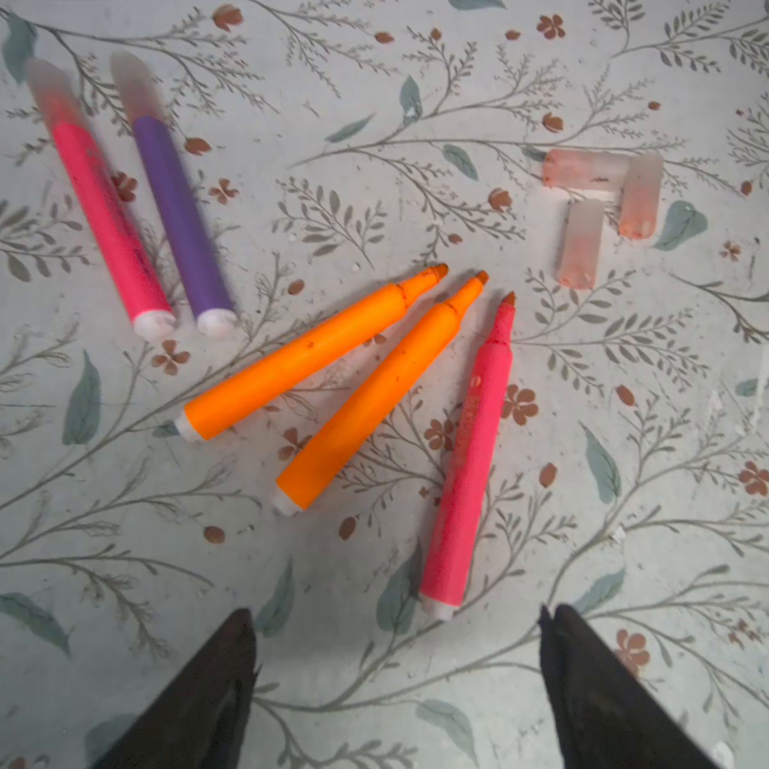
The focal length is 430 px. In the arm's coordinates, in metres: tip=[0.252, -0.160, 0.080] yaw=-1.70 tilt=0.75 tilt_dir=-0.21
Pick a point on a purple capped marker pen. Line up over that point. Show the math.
Purple capped marker pen: at (181, 220)
Going straight down, the gripper lands at: (382, 586)
Offset right in the picture ≈ -0.084 m
Offset up in the picture ≈ 0.134 m
Picture right, in the arm's axes = (cos(yaw), sin(yaw)) = (cos(-1.70), sin(-1.70)) = (-0.129, -0.992)
Picture up, in the arm's axes = (-sin(yaw), cos(yaw)) = (0.992, -0.129)
Move = offset right * picture right + offset up * picture up = -0.084 * (-0.129, -0.992) + 0.134 * (0.992, -0.129) = (0.144, 0.066) m
Goal = tip + move = (0.252, -0.160) + (0.144, 0.066) = (0.396, -0.094) m
Length of the move = sqrt(0.144^2 + 0.066^2) = 0.158 m
Lined up to begin with (within 0.02 m)? 0.158 >= 0.02, so no
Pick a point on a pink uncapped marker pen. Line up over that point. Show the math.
Pink uncapped marker pen: at (471, 459)
Going straight down, the gripper lands at: (382, 586)
Offset right in the picture ≈ 0.033 m
Offset up in the picture ≈ 0.043 m
Picture right, in the arm's axes = (cos(yaw), sin(yaw)) = (cos(-1.70), sin(-1.70)) = (-0.129, -0.992)
Picture up, in the arm's axes = (-sin(yaw), cos(yaw)) = (0.992, -0.129)
Move = offset right * picture right + offset up * picture up = 0.033 * (-0.129, -0.992) + 0.043 * (0.992, -0.129) = (0.038, -0.038) m
Goal = tip + move = (0.252, -0.160) + (0.038, -0.038) = (0.290, -0.198) m
Length of the move = sqrt(0.038^2 + (-0.038)^2) = 0.054 m
Lined up to begin with (within 0.02 m)? 0.054 >= 0.02, so no
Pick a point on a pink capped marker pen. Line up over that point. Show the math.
Pink capped marker pen: at (104, 220)
Going straight down, the gripper lands at: (382, 586)
Offset right in the picture ≈ -0.114 m
Offset up in the picture ≈ 0.131 m
Picture right, in the arm's axes = (cos(yaw), sin(yaw)) = (cos(-1.70), sin(-1.70)) = (-0.129, -0.992)
Picture up, in the arm's axes = (-sin(yaw), cos(yaw)) = (0.992, -0.129)
Move = offset right * picture right + offset up * picture up = -0.114 * (-0.129, -0.992) + 0.131 * (0.992, -0.129) = (0.145, 0.096) m
Goal = tip + move = (0.252, -0.160) + (0.145, 0.096) = (0.397, -0.064) m
Length of the move = sqrt(0.145^2 + 0.096^2) = 0.174 m
Lined up to begin with (within 0.02 m)? 0.174 >= 0.02, so no
